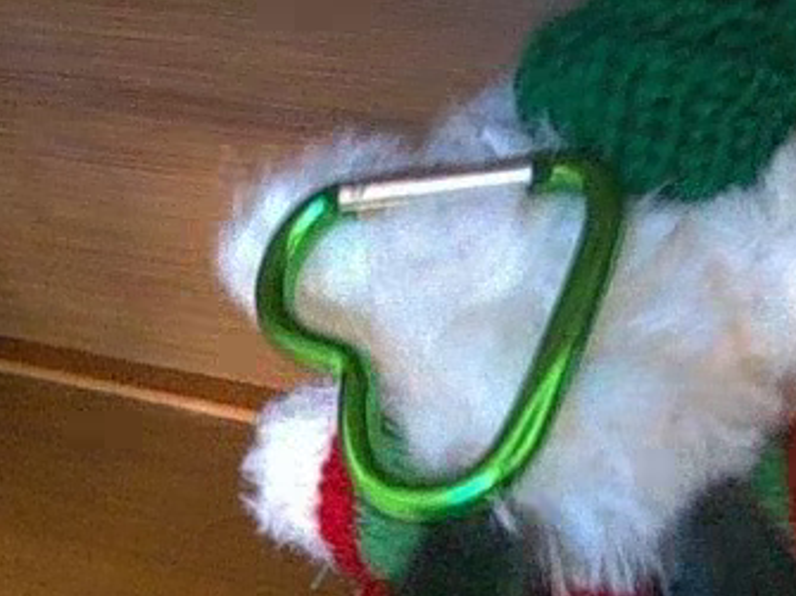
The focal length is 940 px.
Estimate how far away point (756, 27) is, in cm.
9.2
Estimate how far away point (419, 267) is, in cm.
9.3
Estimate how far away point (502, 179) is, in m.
0.091
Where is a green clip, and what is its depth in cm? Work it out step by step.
Position in the image: (409, 499)
Edges: (428, 174), (474, 506)
Apparent span = √((474 − 428)² + (506 − 174)²) = 335 px
Real span ≈ 3.3 cm
Distance = focal length × real span / apparent span = 940 × 3.3 / 335 = 9.3 cm
